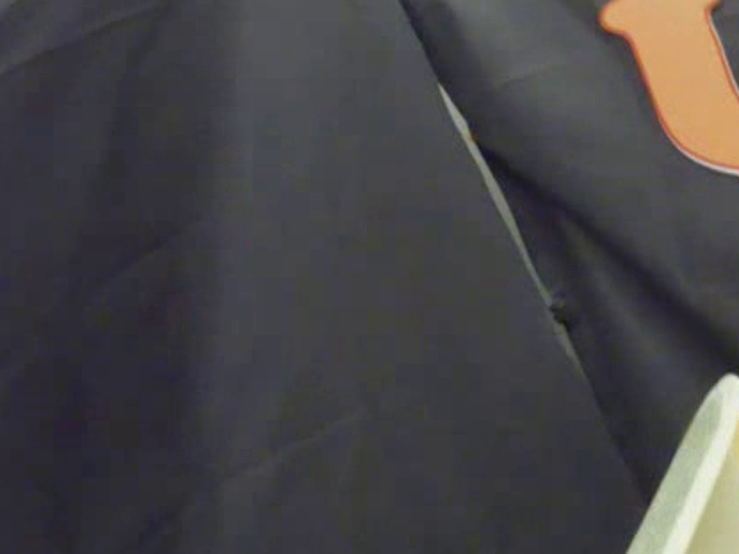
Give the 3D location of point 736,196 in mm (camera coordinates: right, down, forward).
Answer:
(417, -129, 576)

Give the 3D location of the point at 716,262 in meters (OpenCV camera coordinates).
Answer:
(0.427, -0.035, 0.627)

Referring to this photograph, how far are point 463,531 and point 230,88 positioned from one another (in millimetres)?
837

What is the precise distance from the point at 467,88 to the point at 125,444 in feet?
2.441

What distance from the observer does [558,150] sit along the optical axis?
2.466 feet

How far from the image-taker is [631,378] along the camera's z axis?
80.5 centimetres

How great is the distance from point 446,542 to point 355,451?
0.220 meters

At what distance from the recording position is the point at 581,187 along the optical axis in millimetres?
750

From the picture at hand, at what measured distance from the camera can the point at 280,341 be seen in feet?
2.547

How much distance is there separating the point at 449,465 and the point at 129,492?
0.489 m

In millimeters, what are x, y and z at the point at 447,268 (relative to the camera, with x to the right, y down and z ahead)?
(112, -14, 825)

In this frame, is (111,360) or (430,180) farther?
(430,180)

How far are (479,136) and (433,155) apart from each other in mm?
82

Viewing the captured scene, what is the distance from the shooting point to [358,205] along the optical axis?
810 mm

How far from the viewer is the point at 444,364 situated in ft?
2.665

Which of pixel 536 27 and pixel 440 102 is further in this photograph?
pixel 440 102

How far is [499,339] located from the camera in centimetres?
82.9

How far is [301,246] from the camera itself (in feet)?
2.598

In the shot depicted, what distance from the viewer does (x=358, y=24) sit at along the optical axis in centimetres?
83.0

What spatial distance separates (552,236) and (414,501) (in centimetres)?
50.1

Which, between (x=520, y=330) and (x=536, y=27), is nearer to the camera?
(x=536, y=27)
